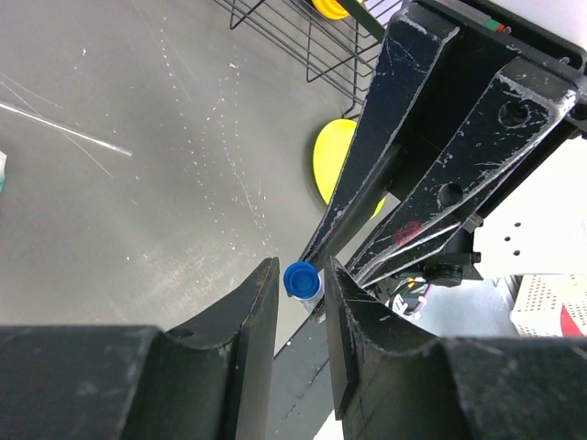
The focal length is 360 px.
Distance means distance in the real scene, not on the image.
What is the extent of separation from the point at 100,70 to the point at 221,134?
0.435 feet

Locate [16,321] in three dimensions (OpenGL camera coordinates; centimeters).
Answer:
(-22.2, -8.0, -28.0)

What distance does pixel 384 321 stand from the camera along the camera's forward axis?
8.2 centimetres

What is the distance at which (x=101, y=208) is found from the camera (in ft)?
1.070

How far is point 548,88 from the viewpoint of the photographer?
10.0 centimetres

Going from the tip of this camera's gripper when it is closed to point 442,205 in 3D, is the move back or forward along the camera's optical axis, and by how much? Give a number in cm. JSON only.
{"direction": "back", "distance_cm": 2.1}

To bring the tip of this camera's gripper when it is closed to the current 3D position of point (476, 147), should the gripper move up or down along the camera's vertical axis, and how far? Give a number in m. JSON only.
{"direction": "up", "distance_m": 0.043}

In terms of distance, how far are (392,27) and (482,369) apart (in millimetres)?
116

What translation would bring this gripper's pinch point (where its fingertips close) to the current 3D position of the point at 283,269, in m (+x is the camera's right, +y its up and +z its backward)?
(-0.019, -0.042, -0.296)

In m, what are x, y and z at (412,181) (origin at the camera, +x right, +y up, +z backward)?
(0.055, 0.019, -0.174)

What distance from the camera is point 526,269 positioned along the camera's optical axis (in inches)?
16.28

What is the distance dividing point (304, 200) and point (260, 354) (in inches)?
15.49

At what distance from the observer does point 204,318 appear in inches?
3.34

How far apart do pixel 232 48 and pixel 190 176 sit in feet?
0.578

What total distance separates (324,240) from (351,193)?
0.023 m

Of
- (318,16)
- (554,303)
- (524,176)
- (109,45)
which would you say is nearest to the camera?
(524,176)

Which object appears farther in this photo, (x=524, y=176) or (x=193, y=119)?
(x=193, y=119)

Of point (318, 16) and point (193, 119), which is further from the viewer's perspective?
point (318, 16)

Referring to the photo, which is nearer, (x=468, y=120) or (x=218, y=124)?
(x=468, y=120)

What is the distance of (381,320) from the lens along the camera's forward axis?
0.083 m

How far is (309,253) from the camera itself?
0.154 meters

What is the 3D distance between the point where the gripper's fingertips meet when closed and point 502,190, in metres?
0.095

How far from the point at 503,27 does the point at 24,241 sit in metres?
0.347

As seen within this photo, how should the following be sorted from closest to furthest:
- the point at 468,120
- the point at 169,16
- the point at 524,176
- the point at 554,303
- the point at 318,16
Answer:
1. the point at 468,120
2. the point at 524,176
3. the point at 169,16
4. the point at 318,16
5. the point at 554,303

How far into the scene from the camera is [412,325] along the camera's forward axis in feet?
0.259

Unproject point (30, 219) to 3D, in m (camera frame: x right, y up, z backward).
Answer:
(-0.221, 0.001, -0.293)

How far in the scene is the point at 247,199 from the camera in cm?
42.4
